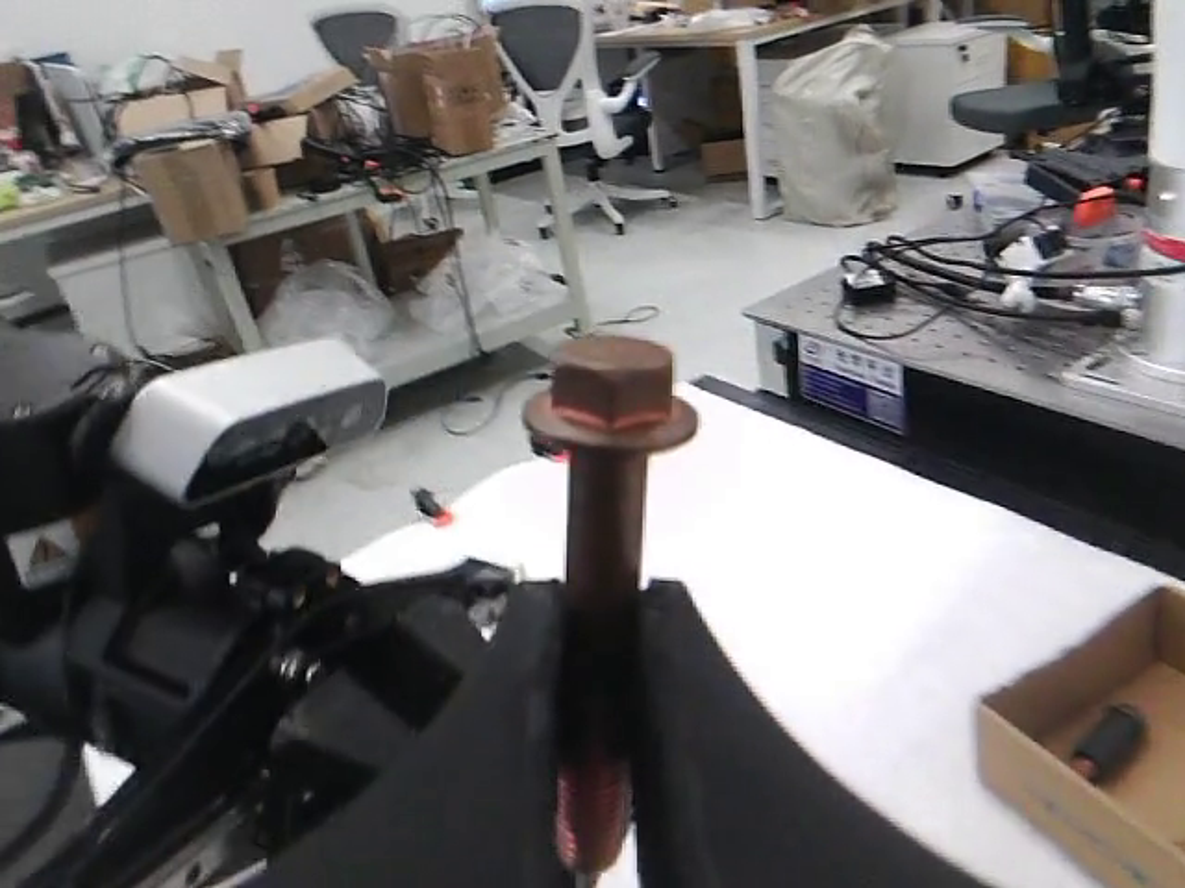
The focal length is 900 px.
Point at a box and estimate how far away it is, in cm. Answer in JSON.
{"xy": [191, 180], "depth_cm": 202.5}
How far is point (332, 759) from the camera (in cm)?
19.0
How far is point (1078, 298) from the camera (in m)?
0.74
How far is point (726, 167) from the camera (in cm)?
418.4
